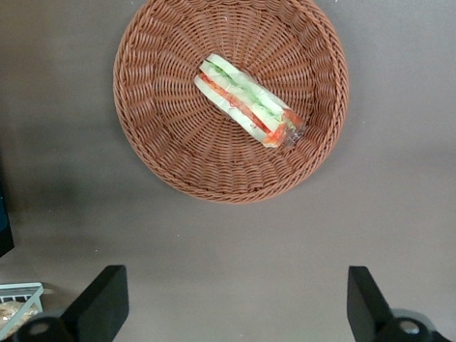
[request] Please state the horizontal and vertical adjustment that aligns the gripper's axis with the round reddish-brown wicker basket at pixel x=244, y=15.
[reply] Left by 16 mm and up by 171 mm
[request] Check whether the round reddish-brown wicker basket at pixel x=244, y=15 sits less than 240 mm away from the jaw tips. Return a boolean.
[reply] False
